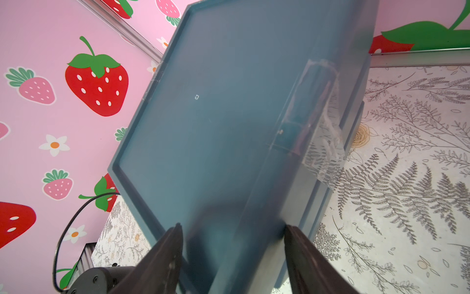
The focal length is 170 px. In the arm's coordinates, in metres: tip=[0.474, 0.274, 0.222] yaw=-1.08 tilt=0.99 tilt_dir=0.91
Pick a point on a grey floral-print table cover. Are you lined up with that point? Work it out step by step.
Grey floral-print table cover: at (392, 238)
Spot straight below the gripper: (232, 238)
Error right in the image ≈ 0.104 m
Error up in the image ≈ -0.008 m
Image right, in the arm's axes = (cos(yaw), sin(yaw)) = (cos(-1.08), sin(-1.08)) = (0.471, -0.882)
Image up, in the arm's axes = (-sin(yaw), cos(yaw)) = (0.882, 0.471)
Move = error right × image right + error up × image up = 0.104 × (0.471, -0.882) + (-0.008) × (0.882, 0.471) = (0.042, -0.095) m
New position = tip + move = (0.474, 0.274) + (0.042, -0.095) = (0.516, 0.179) m
Distance to move = √(0.042² + (-0.095)²) = 0.104 m
Lined up (within 0.02 m)? 0.104 ≥ 0.02, so no
